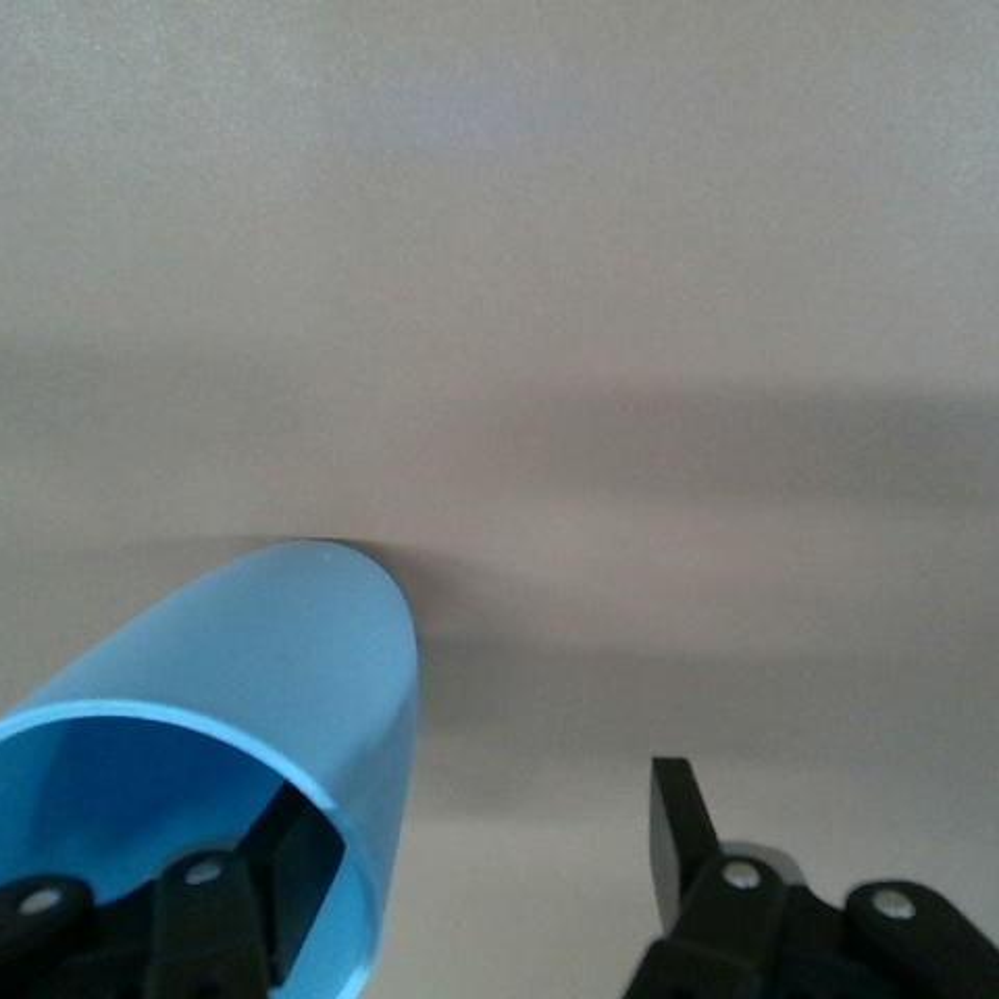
the blue cup depth estimate ... 6 in
the blue cup left-right relation to gripper ... left
